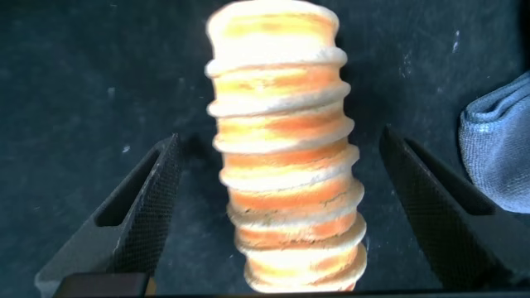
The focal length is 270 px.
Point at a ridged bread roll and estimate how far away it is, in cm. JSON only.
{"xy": [286, 149], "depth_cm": 10.3}
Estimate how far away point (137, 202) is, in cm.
7.9
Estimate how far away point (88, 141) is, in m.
0.127
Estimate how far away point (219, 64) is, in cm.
10.1
